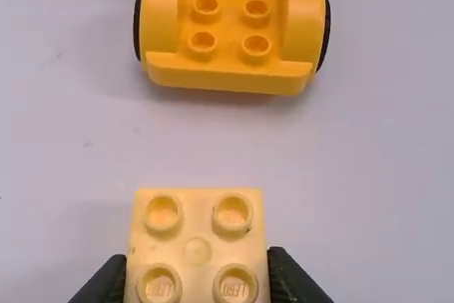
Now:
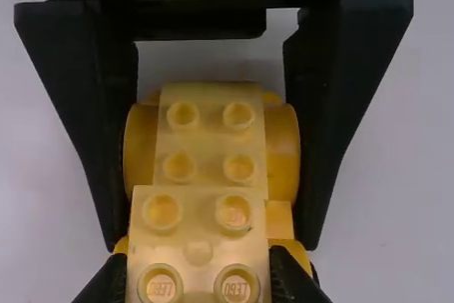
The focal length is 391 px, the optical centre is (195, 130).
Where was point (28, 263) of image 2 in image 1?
[64, 32]
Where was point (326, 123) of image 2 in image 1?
out of view
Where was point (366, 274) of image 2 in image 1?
[364, 46]
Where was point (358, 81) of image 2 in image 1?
out of view
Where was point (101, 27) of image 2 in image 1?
out of view
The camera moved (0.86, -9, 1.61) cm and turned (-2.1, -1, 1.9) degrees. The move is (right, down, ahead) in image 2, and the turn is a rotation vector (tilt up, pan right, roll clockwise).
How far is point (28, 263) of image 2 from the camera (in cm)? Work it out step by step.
Same point in image 1: (64, 32)
Lens distortion: small
Corrected for the turn = (64, 32) rotated by (2.1, 1, -1.9) degrees = (67, 22)
Shift in y = 22 − 263 = -241 px
Pixels from centre = 22 − 130 = -108 px
Depth = (focal length × move down − pixels from centre × move ahead) ÷ shift = (391 × (-9) − (-108) × 1.61) ÷ (-241) = (-3519 − (-173.88)) ÷ (-241) = -3345.12 ÷ (-241) = 13.9 cm
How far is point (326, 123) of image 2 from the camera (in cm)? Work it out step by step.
Same point in image 1: out of view, so can't triangulate
Depth ≈ 10.6 cm
